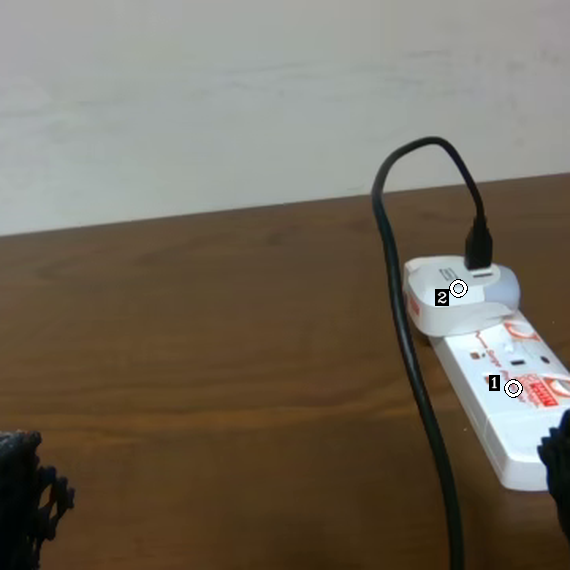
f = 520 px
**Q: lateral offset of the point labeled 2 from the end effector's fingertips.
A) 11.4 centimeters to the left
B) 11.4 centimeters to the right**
B

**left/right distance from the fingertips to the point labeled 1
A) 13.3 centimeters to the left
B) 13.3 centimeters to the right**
B

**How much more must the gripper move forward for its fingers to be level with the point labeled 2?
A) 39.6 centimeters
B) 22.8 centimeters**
B

